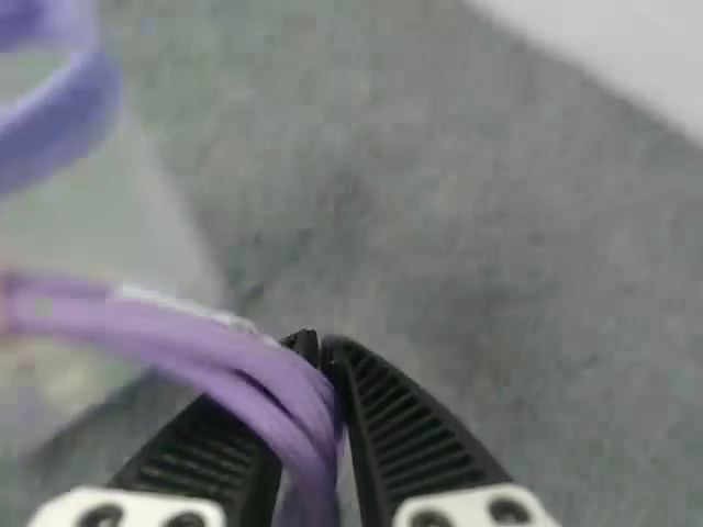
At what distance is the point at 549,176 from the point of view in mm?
352

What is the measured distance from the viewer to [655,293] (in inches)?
13.82

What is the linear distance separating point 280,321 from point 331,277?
4.0cm

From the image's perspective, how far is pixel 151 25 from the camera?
304mm

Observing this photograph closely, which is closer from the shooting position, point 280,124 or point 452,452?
point 452,452

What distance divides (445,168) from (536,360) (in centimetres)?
13.9

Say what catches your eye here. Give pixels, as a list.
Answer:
- purple pull cord (210,356)

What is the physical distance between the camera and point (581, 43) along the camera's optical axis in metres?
0.369

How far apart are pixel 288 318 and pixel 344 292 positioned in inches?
1.45

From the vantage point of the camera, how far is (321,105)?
0.320 m

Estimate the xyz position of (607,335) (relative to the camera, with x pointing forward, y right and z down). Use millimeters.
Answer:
(335, 166, 48)

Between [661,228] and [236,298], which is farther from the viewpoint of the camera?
[661,228]

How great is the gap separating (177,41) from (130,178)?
94 millimetres

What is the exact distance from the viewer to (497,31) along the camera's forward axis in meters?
0.371

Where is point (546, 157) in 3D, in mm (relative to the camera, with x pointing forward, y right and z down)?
(355, 132, -76)

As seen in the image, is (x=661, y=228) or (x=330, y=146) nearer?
(x=330, y=146)

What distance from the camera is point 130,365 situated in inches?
10.31

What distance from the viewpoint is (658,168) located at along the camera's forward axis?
0.378 m
